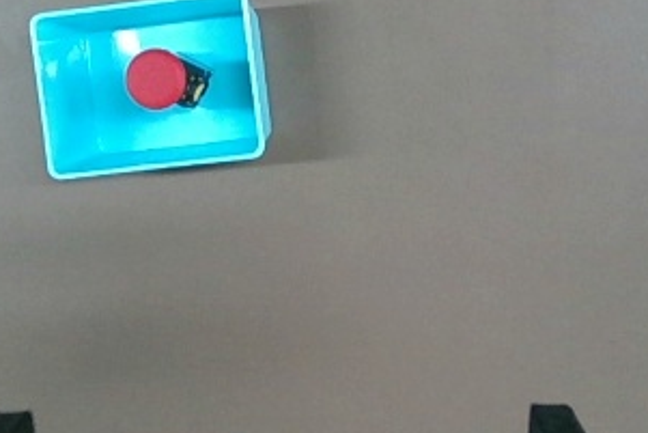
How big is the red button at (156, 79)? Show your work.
True size ≈ 3.6 cm
Edges: (156, 50), (156, 108)
Apparent size = 108 - 50 = 58 px
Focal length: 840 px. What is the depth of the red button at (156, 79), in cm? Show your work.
Distance from the camera = focal length * true size / apparent size = 840 * 3.6 / 58 = 52.1 cm
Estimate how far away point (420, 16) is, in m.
0.584
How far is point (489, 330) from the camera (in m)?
0.590
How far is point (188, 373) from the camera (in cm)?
60.9
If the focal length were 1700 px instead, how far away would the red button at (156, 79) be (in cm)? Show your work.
Distance from the camera = focal length * true size / apparent size = 1700 * 3.6 / 58 = 105.5 cm
